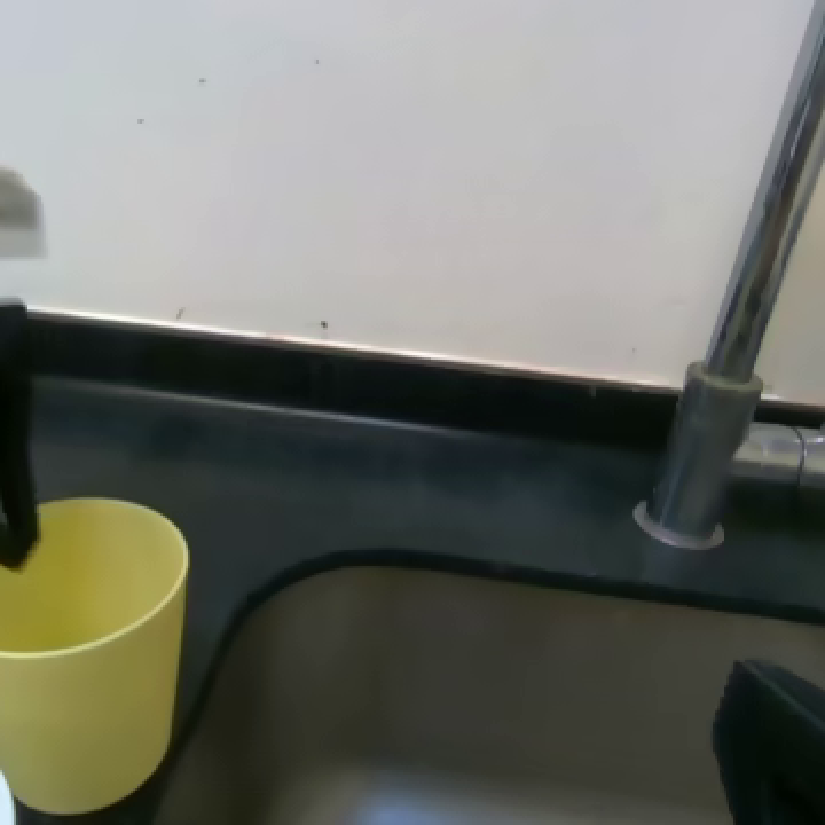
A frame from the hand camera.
Q1. Would moving the gripper left in the camera's view bring it closer to the faucet?
A1. no

Q2. Turn this photo upside down. Is the gripper then to the left or right of the yellow cup?
A2. left

Q3. Starting at the middle of the photo, does the path to the faucet head away from or towards the right border?
A3. towards

